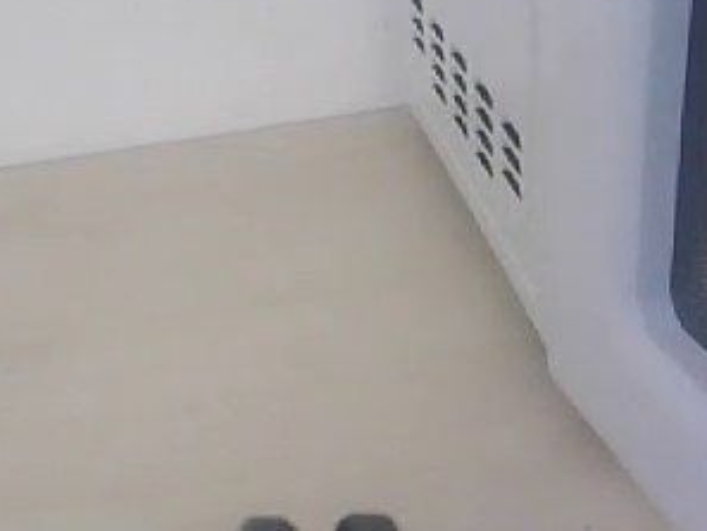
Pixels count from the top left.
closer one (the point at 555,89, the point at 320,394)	point at 555,89
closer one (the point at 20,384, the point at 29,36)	point at 20,384
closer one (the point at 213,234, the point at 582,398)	point at 582,398
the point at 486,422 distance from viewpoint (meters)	0.358
